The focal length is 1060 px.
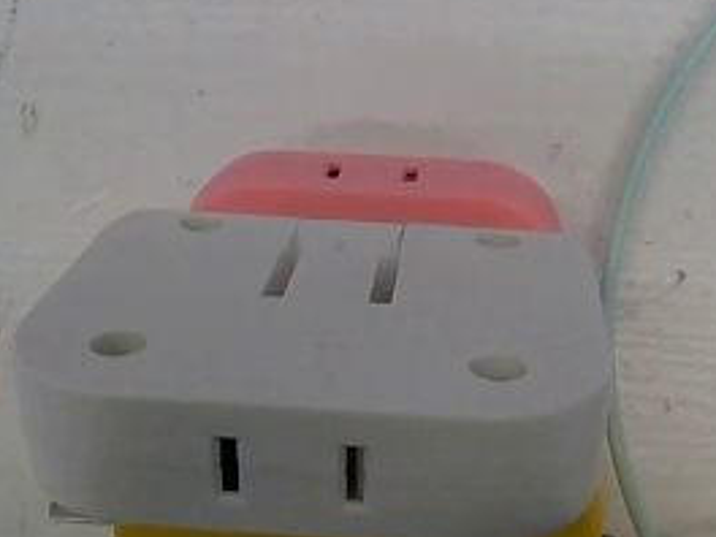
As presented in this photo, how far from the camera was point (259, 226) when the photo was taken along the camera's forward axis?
14.5 cm

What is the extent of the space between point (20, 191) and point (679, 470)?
0.141 meters

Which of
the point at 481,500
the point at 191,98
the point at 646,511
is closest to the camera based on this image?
the point at 481,500

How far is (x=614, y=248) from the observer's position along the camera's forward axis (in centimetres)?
19.9

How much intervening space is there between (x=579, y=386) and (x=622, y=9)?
0.391 ft

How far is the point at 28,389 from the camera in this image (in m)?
0.110

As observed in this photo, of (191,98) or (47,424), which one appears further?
(191,98)

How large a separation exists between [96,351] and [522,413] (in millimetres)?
46

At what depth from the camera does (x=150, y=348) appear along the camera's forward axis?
0.113 m

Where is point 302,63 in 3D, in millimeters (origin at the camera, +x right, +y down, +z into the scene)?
(-11, -40, 213)

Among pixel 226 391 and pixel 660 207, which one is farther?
pixel 660 207

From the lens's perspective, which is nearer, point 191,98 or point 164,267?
point 164,267

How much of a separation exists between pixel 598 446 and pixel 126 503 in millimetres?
50

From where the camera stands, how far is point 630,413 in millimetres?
196

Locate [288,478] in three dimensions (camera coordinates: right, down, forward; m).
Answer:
(-0.007, 0.021, 0.107)

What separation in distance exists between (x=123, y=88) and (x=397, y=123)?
0.182 ft

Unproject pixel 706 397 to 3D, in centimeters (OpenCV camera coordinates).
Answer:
(6.6, 2.4, 19.5)

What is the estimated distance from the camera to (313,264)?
0.133 metres

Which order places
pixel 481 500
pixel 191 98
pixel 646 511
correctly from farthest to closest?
1. pixel 191 98
2. pixel 646 511
3. pixel 481 500

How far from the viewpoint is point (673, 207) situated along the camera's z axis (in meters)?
0.200

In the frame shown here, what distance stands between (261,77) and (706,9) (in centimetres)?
8.7

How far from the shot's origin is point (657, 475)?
194 mm

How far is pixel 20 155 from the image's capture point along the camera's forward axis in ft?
0.719
